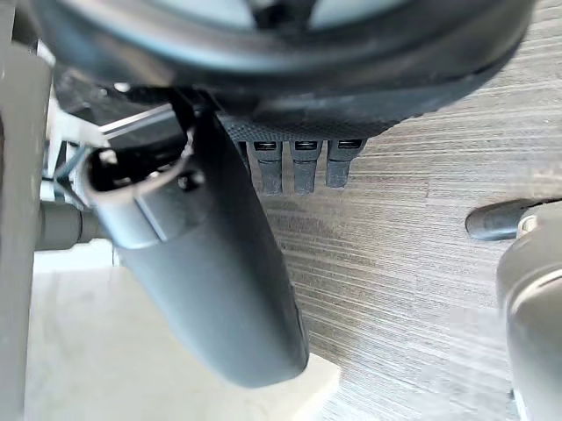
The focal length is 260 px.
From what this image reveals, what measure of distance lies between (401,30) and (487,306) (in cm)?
62.9

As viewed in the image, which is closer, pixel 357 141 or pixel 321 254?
pixel 357 141

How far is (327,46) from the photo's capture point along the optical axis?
0.044 m

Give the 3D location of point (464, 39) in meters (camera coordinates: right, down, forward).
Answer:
(0.032, -0.030, 0.045)

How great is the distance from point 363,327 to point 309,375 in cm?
16.7

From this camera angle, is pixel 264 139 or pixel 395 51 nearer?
pixel 395 51

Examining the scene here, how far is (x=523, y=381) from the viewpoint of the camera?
108mm

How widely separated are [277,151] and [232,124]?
5.2 cm

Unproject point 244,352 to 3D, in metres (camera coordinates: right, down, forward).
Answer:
(-0.009, 0.033, 0.062)

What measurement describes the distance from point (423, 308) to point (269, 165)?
1.877 ft

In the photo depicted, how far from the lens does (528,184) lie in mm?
475

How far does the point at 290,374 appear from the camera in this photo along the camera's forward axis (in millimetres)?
72

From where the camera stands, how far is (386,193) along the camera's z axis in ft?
2.021

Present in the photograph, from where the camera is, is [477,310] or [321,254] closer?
[477,310]

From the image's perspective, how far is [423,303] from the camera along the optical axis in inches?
22.34

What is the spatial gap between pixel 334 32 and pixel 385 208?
62.0cm

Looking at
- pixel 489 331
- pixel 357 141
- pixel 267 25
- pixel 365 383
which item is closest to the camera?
pixel 267 25

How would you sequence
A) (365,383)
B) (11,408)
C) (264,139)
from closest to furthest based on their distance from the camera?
(264,139)
(11,408)
(365,383)

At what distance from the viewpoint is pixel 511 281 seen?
14.4 cm

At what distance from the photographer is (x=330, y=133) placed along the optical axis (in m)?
0.085

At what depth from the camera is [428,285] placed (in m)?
0.563

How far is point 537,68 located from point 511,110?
3.31 inches

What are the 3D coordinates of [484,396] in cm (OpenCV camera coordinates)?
(38.7, 35.1, 50.0)
